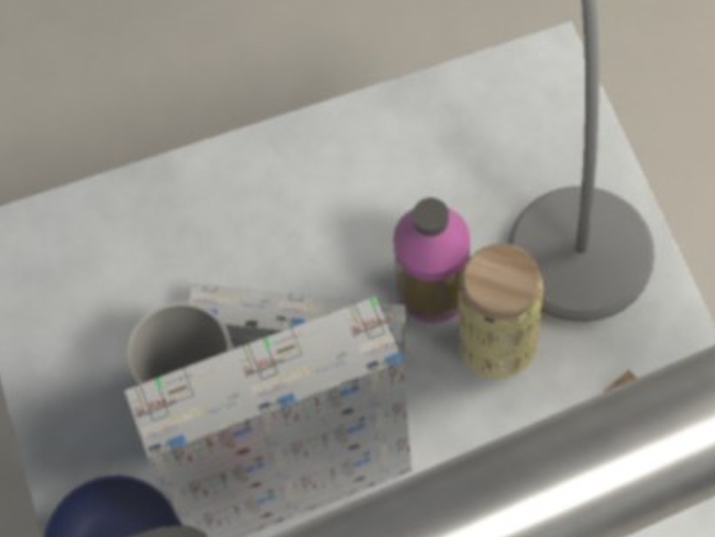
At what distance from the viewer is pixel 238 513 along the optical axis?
141.1 centimetres

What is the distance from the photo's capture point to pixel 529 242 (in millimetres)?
1551

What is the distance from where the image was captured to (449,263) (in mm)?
1443

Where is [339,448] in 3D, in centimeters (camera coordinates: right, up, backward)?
(-1.5, -14.2, -136.3)

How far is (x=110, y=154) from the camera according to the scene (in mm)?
2385

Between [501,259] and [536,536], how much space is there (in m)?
0.592

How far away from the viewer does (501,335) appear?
4.662ft

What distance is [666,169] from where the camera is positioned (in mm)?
2327

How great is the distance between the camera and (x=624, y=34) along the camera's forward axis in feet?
7.936

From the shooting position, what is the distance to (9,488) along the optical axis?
2.191 meters

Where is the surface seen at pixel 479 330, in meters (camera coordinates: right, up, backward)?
(0.101, -0.051, -1.424)

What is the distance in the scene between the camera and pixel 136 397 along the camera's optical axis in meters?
1.249

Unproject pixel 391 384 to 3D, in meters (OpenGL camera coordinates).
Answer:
(0.026, -0.087, -1.284)
